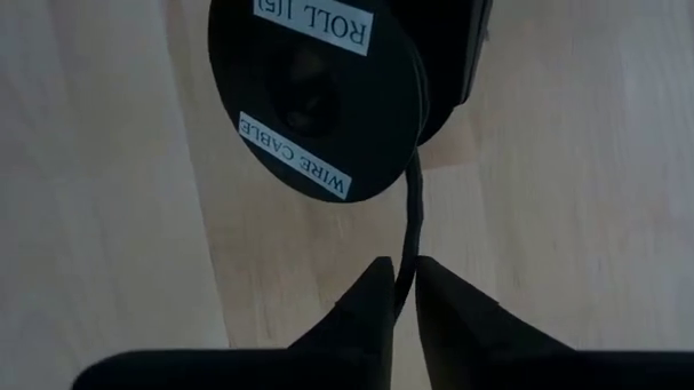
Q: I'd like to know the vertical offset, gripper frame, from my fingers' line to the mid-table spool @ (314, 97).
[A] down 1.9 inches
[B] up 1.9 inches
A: B
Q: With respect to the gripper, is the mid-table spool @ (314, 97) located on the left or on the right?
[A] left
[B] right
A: A
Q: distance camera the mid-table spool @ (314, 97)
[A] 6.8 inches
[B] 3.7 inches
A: B
